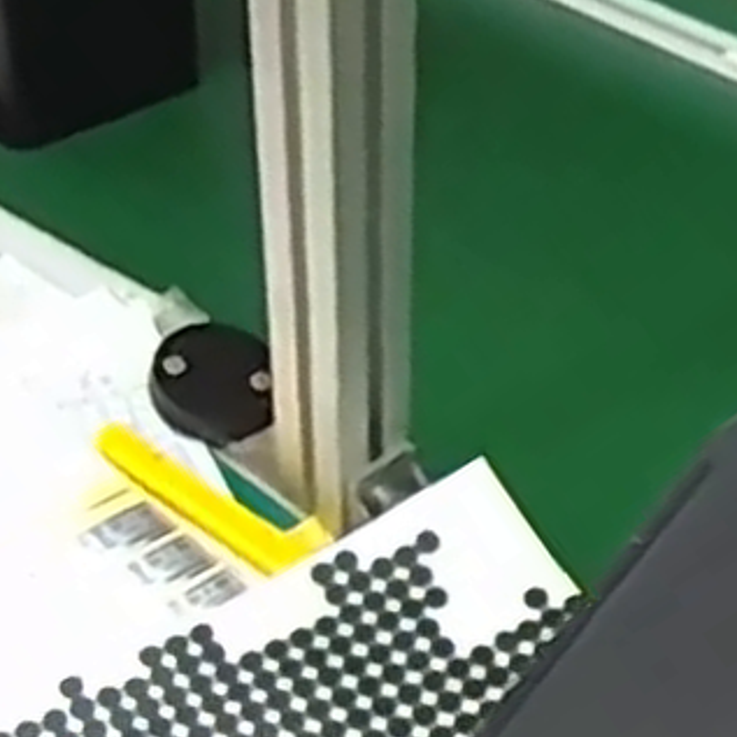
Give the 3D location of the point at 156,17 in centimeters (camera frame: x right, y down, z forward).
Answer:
(-12.6, -20.7, 96.3)

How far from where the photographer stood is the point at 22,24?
3.123ft

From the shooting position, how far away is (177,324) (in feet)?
2.39

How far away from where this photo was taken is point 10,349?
0.74 meters

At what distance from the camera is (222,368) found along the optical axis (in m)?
0.72

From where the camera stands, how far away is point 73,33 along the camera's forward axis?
95.7 centimetres

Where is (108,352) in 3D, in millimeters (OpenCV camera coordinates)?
(-119, -7, 725)

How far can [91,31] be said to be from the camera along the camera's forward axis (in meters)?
0.96

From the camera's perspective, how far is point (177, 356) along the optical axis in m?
0.72

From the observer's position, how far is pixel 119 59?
0.97 m

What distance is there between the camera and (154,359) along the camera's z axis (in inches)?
28.15

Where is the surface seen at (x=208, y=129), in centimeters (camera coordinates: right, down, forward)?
(-9.7, -14.3, 97.1)
